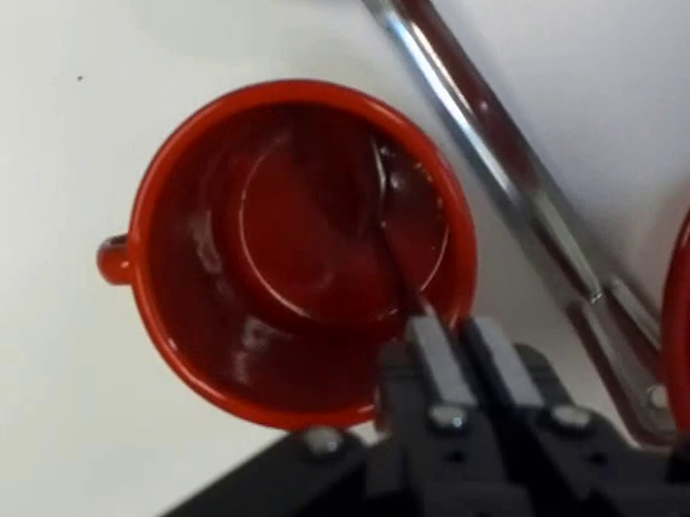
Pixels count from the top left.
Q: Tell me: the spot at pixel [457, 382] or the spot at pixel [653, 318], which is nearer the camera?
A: spot at pixel [457, 382]
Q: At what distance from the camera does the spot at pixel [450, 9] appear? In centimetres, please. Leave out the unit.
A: 28.8
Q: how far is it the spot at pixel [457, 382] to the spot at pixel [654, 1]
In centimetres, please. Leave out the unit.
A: 18.0
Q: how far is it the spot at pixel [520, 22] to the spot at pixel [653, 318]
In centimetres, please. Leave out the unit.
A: 10.3
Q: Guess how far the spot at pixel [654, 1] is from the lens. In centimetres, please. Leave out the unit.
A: 27.6
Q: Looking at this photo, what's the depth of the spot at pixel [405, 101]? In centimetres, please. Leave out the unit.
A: 29.4
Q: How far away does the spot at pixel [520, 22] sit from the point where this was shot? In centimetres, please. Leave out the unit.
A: 28.4
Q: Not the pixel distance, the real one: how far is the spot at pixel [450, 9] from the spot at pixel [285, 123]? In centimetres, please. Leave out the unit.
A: 6.7
